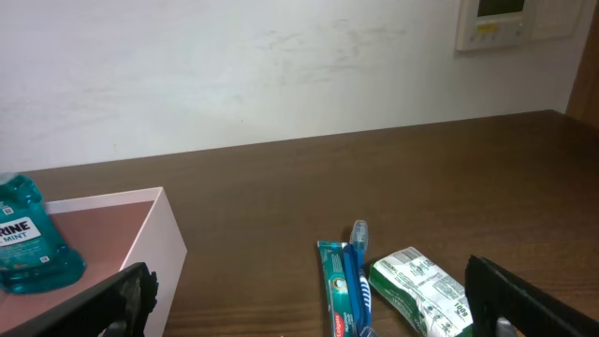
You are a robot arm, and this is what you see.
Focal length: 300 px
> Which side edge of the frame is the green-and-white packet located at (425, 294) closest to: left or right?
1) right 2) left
1
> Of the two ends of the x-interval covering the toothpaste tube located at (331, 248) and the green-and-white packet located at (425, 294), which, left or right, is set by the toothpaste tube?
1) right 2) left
2
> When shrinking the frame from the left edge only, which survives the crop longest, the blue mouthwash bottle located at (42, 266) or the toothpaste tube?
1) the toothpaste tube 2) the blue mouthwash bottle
1
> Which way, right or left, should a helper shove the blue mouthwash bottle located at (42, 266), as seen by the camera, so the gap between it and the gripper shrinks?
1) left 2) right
2
